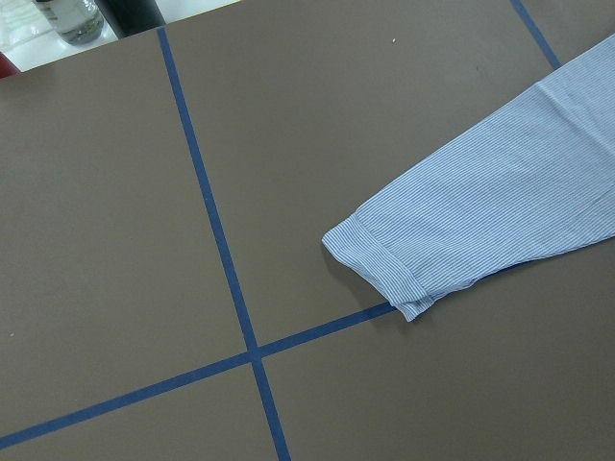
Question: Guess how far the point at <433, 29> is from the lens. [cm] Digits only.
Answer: 51.2

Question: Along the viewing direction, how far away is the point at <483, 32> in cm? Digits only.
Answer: 50.6

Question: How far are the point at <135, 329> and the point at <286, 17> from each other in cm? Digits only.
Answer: 38.9

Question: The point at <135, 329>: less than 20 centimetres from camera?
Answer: nope

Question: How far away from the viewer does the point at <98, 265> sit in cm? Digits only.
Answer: 45.0

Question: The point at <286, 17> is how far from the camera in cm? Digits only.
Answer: 52.9

